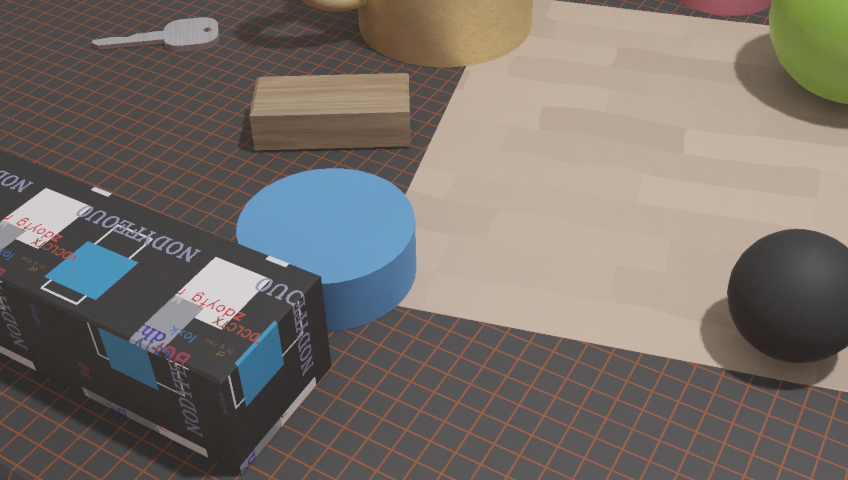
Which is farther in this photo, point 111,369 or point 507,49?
point 507,49

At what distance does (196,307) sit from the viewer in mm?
262

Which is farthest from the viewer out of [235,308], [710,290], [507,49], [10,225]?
[507,49]

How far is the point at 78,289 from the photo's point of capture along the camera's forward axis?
26.8cm

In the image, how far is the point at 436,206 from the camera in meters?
0.354

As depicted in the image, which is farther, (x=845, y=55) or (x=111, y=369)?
(x=845, y=55)

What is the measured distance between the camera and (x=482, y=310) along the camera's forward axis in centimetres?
31.4

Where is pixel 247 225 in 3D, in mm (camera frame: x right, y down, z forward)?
(-57, -5, 315)

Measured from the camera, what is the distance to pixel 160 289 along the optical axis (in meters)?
0.267

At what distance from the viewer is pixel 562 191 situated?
0.360 meters

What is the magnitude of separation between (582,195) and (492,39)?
101 millimetres

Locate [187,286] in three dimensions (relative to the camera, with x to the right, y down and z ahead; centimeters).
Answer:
(-6.5, 1.3, 26.8)

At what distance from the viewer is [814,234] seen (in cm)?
28.1

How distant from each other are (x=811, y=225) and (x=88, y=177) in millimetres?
268

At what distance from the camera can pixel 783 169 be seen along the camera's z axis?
14.48 inches

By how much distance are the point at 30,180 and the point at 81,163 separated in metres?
0.074

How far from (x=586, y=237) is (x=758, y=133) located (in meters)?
0.098
